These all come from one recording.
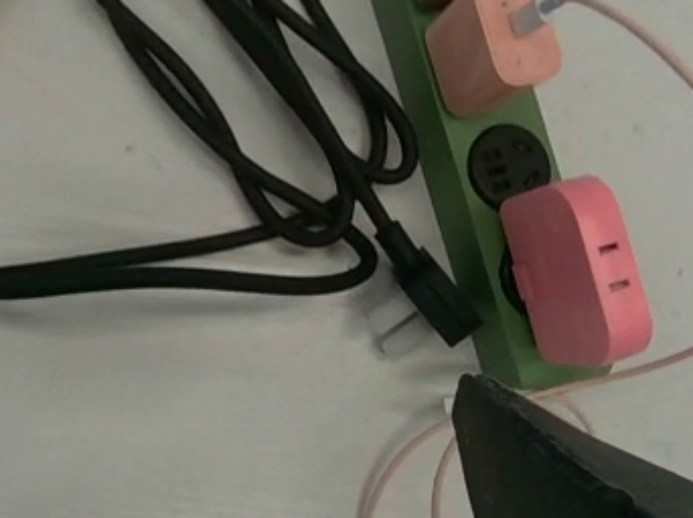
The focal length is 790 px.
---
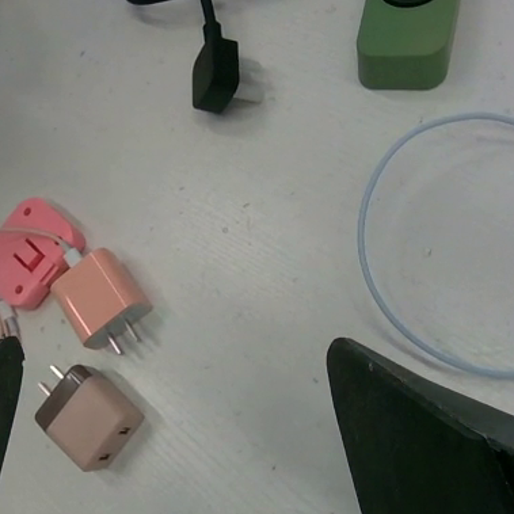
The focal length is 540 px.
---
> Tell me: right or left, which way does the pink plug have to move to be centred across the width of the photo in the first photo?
Left.
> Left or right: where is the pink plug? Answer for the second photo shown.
Left.
